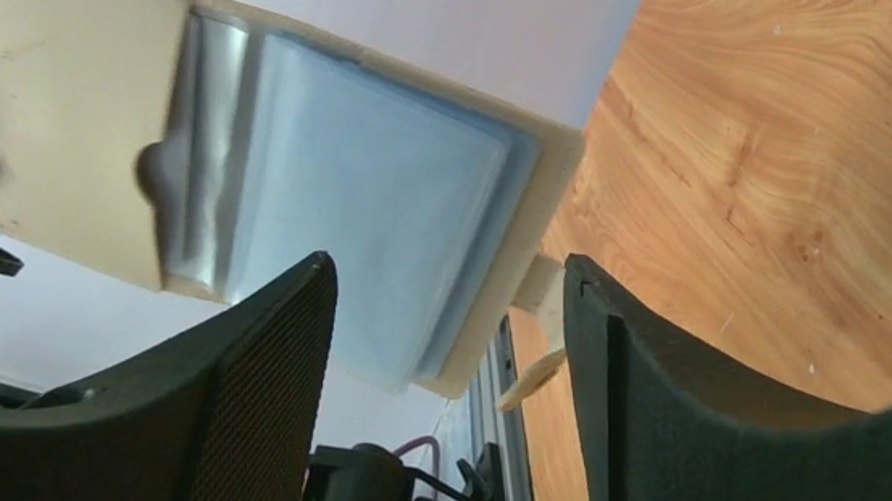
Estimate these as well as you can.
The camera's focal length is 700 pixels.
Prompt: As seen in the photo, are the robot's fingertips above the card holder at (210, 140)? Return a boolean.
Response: False.

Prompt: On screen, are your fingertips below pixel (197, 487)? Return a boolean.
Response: False.

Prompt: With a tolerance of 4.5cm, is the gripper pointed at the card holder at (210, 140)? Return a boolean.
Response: False

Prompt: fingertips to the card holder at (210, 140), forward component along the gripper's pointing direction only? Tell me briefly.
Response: Roughly 4.5cm ahead of the tips.

